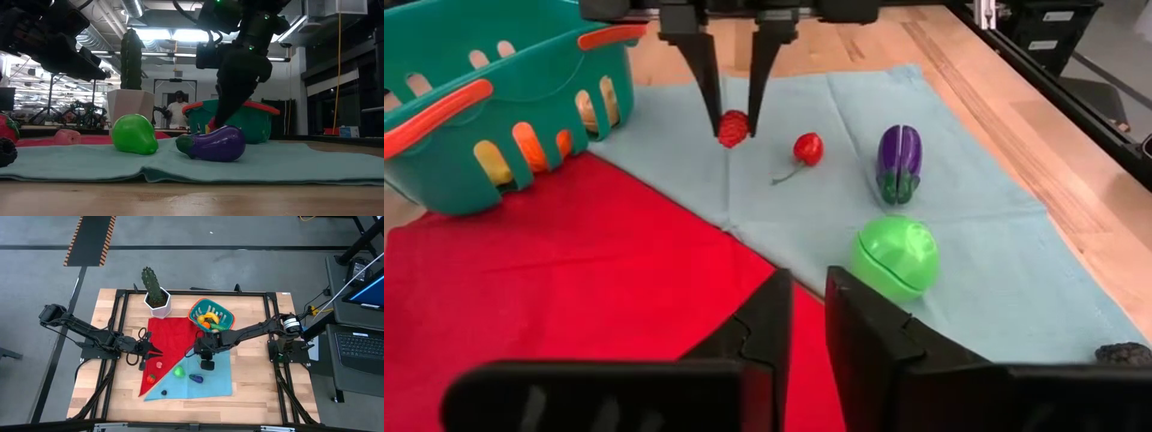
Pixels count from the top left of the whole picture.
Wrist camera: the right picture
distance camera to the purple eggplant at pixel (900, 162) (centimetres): 28
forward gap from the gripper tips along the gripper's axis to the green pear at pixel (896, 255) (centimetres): 9
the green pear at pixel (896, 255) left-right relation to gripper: right
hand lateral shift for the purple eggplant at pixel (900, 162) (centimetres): right: 8
